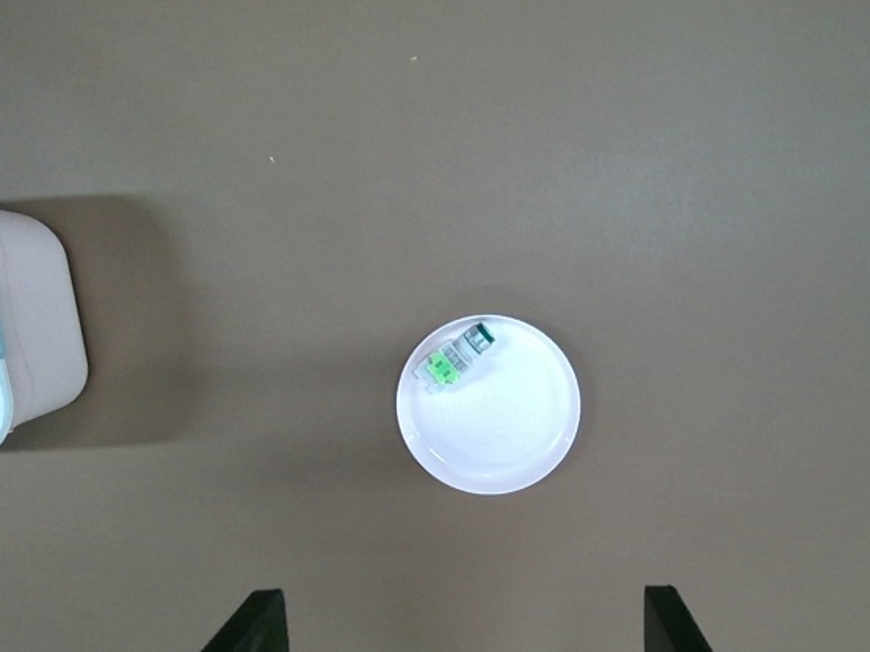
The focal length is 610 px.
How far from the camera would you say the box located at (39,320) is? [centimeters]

roughly 55 centimeters

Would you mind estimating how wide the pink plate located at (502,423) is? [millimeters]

roughly 186 millimeters

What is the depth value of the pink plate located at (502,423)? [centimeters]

roughly 62 centimeters

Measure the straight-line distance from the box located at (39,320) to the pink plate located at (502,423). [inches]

roughly 17 inches

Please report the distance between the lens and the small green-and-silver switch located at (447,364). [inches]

roughly 23 inches

